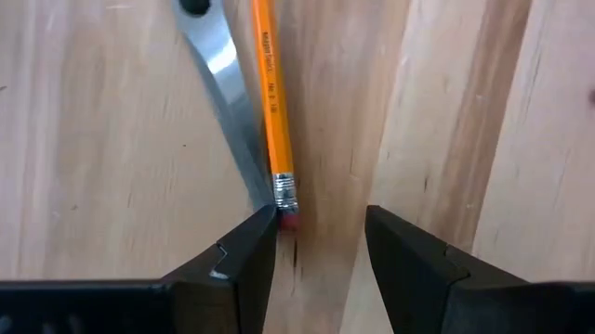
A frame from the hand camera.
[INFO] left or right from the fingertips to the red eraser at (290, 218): Left
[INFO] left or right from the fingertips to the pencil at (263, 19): Left
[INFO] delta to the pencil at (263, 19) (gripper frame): 2.2 cm left, 6.8 cm up and 1.4 cm forward
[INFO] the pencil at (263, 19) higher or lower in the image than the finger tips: Higher
